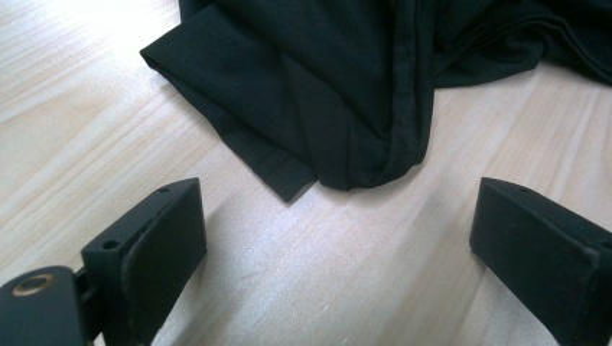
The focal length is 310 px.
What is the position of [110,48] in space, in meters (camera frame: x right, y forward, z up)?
(-0.089, 0.141, 0.057)

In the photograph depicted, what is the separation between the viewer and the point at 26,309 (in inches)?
1.88

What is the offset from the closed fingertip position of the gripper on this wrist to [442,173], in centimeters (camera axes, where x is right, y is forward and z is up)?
(4.2, 0.5, 0.7)

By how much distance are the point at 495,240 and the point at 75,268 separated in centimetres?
12.6

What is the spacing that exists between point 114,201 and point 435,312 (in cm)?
11.5

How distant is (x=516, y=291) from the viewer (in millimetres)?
76

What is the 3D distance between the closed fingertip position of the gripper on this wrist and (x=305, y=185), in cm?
1.0

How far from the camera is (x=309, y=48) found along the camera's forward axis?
4.51 inches

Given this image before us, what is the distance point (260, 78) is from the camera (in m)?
0.12

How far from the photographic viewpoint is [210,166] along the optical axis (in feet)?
0.39

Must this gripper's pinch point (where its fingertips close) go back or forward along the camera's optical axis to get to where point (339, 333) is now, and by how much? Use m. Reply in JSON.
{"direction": "back", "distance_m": 0.020}

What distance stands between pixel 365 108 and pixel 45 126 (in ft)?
0.41

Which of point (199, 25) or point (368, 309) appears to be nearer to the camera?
point (368, 309)

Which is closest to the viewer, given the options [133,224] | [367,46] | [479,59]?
[133,224]

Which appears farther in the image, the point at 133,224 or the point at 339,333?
the point at 339,333

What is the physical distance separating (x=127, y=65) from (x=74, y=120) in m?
0.03

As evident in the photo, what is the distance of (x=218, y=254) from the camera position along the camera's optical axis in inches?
4.06

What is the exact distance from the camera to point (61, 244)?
0.10 meters

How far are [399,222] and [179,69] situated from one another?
0.10 m

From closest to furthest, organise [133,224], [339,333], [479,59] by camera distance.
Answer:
[133,224] < [339,333] < [479,59]

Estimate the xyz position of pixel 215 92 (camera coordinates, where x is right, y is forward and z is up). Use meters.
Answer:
(-0.033, 0.114, 0.029)

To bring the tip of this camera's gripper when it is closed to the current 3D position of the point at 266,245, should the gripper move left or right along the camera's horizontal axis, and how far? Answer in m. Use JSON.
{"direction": "left", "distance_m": 0.023}

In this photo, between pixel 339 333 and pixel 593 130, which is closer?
pixel 339 333

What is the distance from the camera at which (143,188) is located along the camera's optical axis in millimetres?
115

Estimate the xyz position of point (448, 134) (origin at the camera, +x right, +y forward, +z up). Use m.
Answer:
(0.057, 0.126, 0.016)

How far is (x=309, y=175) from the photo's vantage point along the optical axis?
11.5 centimetres
